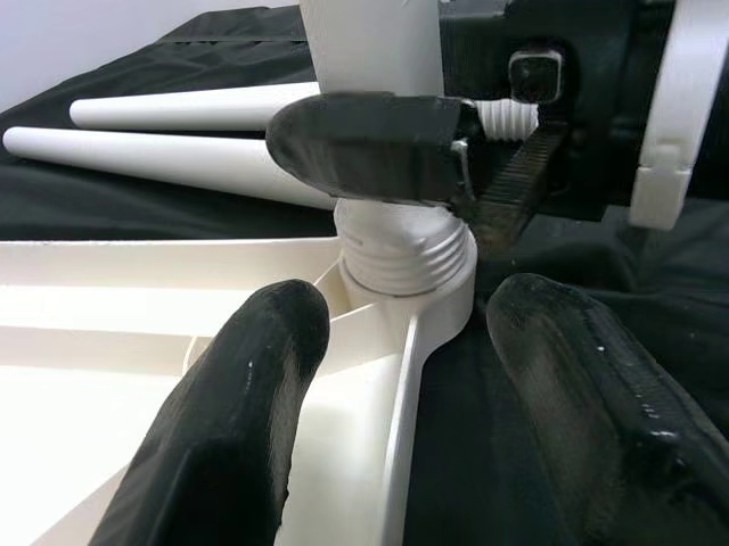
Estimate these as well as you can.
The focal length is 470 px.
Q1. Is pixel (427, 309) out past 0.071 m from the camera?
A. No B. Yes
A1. B

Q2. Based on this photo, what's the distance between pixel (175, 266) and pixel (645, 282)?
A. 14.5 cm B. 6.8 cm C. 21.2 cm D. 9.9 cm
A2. C

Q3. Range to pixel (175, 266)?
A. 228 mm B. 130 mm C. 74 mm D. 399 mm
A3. A

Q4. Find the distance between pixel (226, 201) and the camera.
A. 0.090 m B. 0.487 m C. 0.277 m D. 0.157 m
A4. C

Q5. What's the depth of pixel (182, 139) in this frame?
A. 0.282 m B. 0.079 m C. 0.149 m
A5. A

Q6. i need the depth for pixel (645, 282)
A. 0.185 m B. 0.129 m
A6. A

